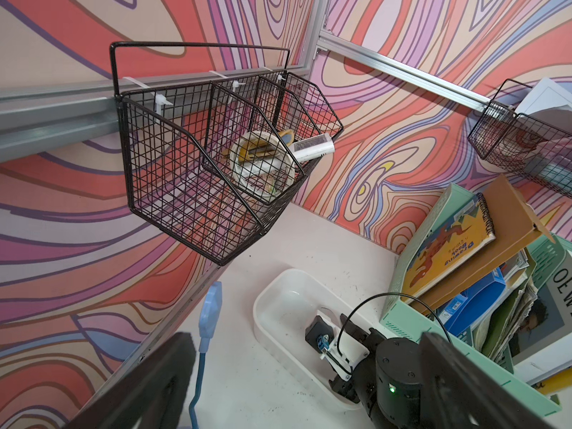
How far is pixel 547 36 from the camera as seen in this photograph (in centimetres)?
44.8

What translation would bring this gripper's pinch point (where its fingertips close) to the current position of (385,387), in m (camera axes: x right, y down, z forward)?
(0.103, 0.132, 0.166)

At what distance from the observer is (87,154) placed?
9.63 inches

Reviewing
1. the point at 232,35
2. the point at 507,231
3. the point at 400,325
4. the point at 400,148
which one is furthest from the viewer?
the point at 400,148

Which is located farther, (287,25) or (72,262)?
(287,25)

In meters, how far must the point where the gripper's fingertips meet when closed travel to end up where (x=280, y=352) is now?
0.374

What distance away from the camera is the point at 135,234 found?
0.349 m

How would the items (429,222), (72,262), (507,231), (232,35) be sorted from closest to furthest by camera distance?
(72,262) < (232,35) < (507,231) < (429,222)

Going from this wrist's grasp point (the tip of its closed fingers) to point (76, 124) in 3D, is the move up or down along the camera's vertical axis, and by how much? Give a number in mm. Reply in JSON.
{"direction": "up", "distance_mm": 113}

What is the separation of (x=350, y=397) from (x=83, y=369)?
1.242ft

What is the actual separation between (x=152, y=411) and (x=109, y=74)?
0.257 m

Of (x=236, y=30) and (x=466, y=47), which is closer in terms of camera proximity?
(x=236, y=30)

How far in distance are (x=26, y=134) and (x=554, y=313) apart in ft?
2.482

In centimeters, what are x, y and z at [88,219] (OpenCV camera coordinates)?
(-21.0, 0.5, 27.5)

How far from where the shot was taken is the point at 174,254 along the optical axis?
1.513 feet

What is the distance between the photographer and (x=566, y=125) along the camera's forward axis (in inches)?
14.66

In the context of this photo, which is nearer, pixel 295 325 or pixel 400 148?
pixel 295 325

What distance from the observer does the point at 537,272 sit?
0.497m

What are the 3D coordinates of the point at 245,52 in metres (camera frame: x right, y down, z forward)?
(-0.064, -0.245, 0.391)

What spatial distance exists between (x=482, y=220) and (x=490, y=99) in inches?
10.55

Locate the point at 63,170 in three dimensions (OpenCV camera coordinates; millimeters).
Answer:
(-198, -37, 232)

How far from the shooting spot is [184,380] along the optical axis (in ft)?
0.310

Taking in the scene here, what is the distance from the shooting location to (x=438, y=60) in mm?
535

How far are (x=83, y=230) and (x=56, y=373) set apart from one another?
0.187 meters

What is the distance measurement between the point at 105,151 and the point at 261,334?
0.352 meters

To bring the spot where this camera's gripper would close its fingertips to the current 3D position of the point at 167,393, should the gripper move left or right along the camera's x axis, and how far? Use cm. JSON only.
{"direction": "left", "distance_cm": 4.9}

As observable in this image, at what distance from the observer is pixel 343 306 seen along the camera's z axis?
522mm
